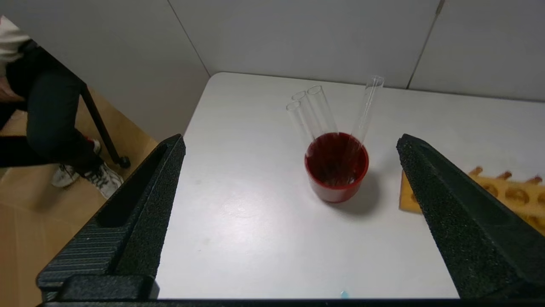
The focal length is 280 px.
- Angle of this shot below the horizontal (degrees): 63 deg
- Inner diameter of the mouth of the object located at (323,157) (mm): 73 mm
